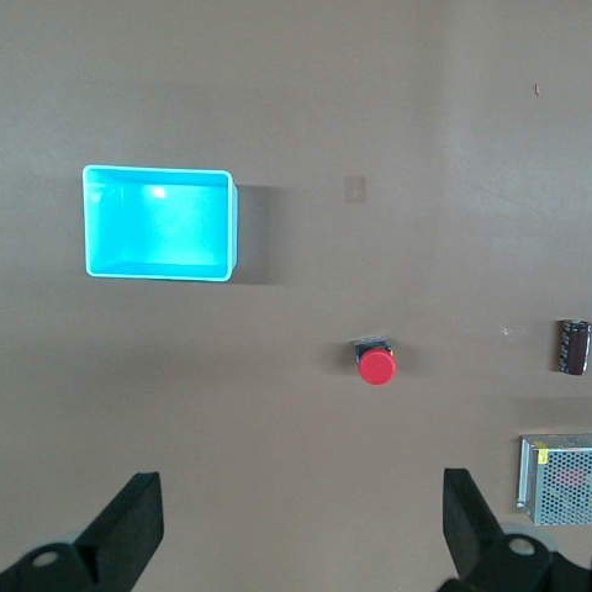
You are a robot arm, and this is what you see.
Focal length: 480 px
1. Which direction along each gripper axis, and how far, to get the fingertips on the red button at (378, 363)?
Right 53 mm, down 30 mm, forward 326 mm.
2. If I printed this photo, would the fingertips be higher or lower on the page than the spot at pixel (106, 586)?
Higher.
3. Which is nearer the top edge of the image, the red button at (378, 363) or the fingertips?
The red button at (378, 363).
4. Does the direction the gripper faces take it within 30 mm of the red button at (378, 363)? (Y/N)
N.
